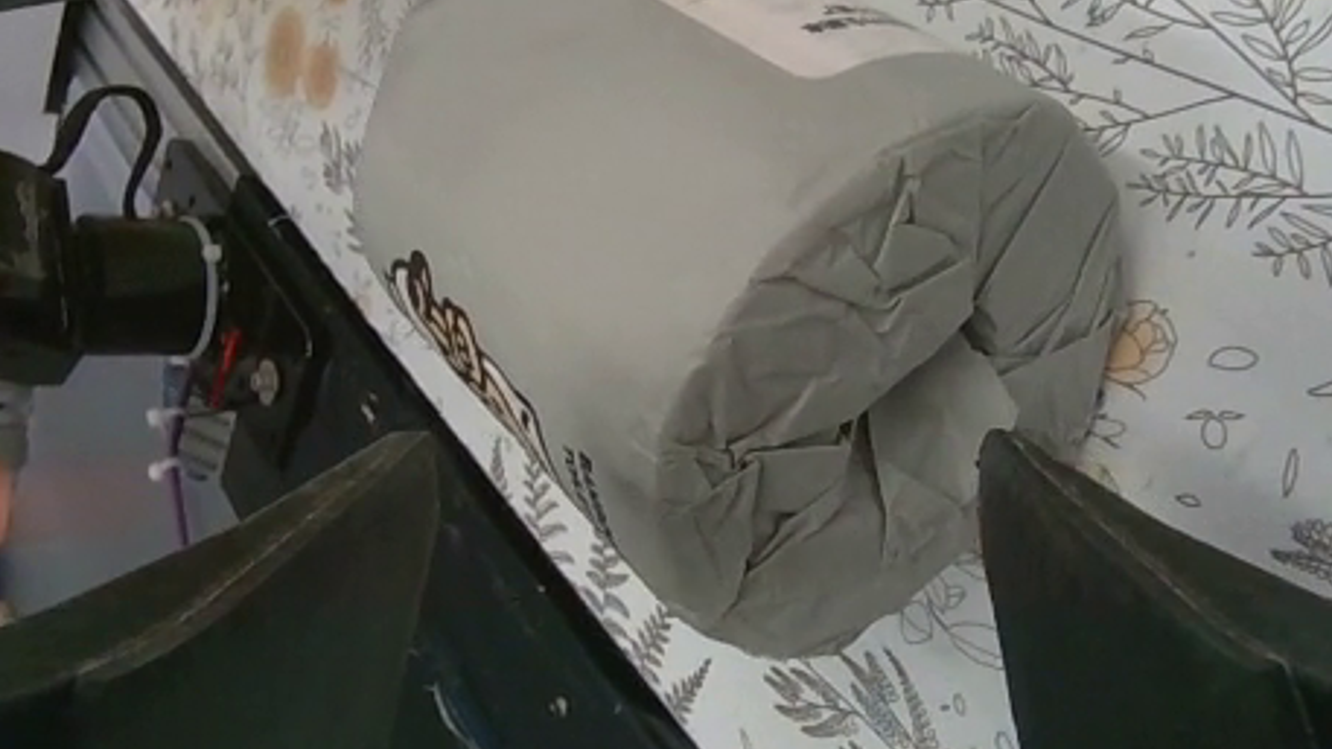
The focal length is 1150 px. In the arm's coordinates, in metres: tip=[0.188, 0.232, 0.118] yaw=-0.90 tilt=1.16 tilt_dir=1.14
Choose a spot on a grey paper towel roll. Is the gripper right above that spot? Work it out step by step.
Grey paper towel roll: pixel (744, 240)
Where the gripper would land: (813, 453)
Offset right in the picture ≈ 0.002 m
Offset up in the picture ≈ 0.029 m
Picture right, in the arm's axes = (cos(yaw), sin(yaw)) = (cos(-0.90), sin(-0.90)) = (0.622, -0.783)
Picture up, in the arm's axes = (-sin(yaw), cos(yaw)) = (0.783, 0.622)
Move = offset right × picture right + offset up × picture up = 0.002 × (0.622, -0.783) + 0.029 × (0.783, 0.622) = (0.024, 0.016) m
New position = tip + move = (0.188, 0.232) + (0.024, 0.016) = (0.212, 0.248) m
Distance to move = √(0.024² + 0.016²) = 0.029 m
Lined up (within 0.02 m)? 0.029 ≥ 0.02, so no
